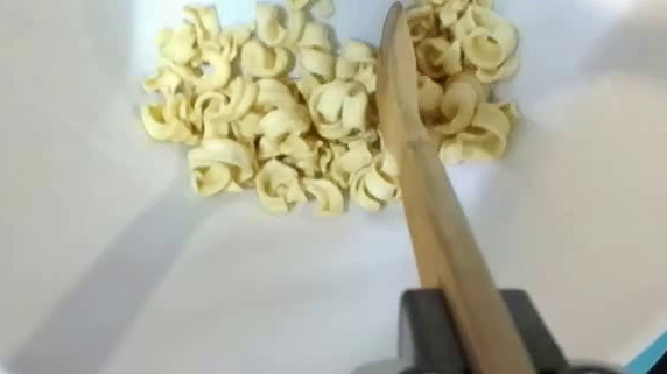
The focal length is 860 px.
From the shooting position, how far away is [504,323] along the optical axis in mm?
145

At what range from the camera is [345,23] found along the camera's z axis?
1.026ft

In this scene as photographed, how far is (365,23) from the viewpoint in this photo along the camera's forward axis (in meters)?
0.313

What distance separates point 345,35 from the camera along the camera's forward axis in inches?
12.34

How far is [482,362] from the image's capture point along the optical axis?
5.28 inches

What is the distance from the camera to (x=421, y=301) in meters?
0.160
